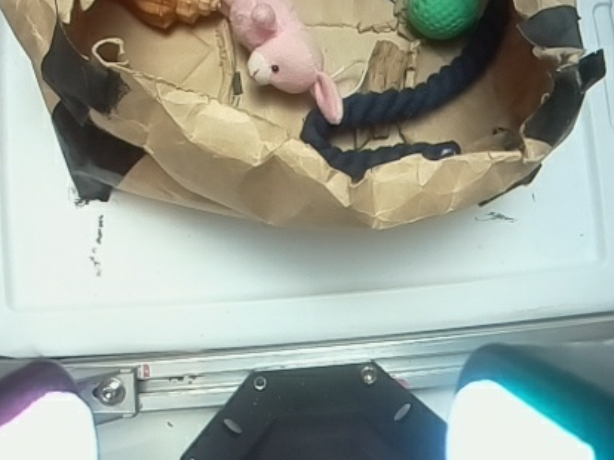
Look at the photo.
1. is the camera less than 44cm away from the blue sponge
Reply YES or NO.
I don't see any blue sponge in this image.
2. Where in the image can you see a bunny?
(276, 45)
